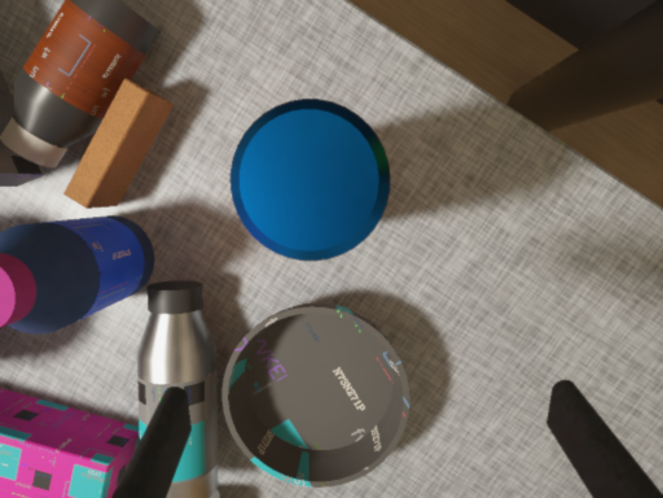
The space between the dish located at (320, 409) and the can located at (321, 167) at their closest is 4 cm.
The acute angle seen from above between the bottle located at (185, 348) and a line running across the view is 89 degrees.
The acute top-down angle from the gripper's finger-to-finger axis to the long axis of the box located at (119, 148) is 57 degrees.
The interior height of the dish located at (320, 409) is 3 cm.
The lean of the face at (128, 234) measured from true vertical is 0 degrees.
